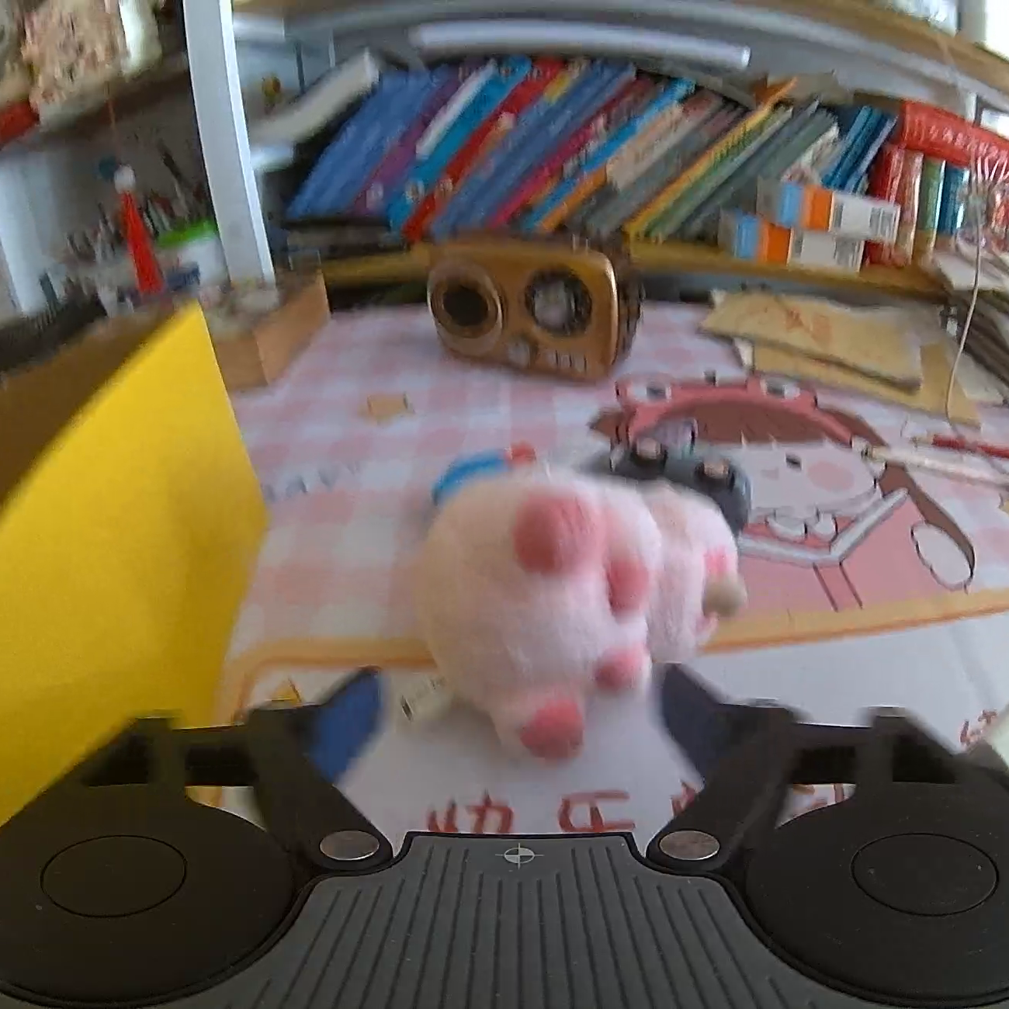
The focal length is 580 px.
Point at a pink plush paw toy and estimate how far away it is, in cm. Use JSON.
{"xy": [559, 598], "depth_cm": 14.5}
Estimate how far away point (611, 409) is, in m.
0.341
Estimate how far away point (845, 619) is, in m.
0.215
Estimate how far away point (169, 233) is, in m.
0.504
